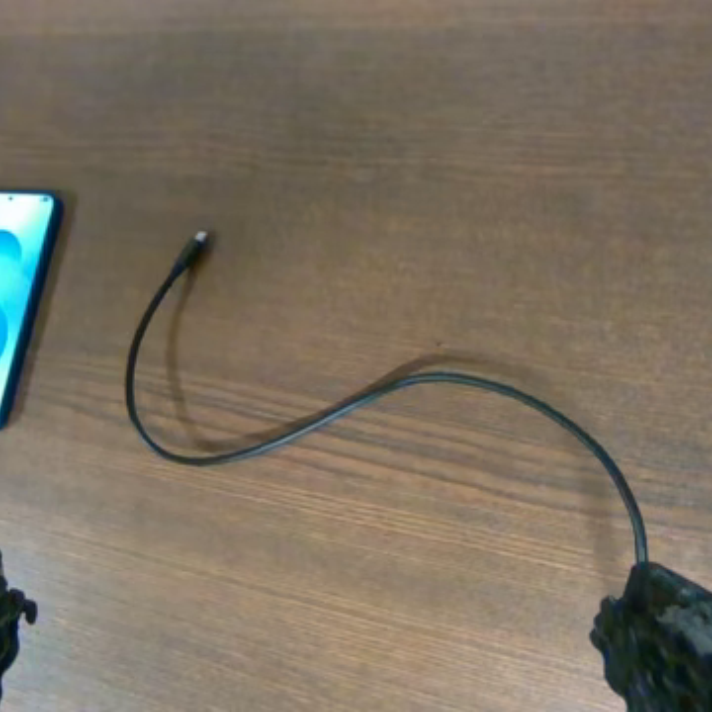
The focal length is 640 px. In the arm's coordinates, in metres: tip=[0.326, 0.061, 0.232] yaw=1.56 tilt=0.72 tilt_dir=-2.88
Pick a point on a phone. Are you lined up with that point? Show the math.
Phone: at (10, 224)
Going straight down, the gripper lands at: (433, 546)
Gap right in the image ≈ -0.269 m
Gap up in the image ≈ 0.203 m
Image right, in the arm's axes = (cos(yaw), sin(yaw)) = (cos(1.56), sin(1.56)) = (0.011, 1.000)
Image up, in the arm's axes = (-sin(yaw), cos(yaw)) = (-1.000, 0.011)
Move = gap right · image right + gap up · image up = -0.269 · (0.011, 1.000) + 0.203 · (-1.000, 0.011) = (-0.206, -0.267) m
Goal = tip + move = (0.326, 0.061) + (-0.206, -0.267) = (0.120, -0.206) m
Length of the move = √((-0.206)² + (-0.267)²) = 0.337 m
Lined up (within 0.02 m)? 0.337 ≥ 0.02, so no
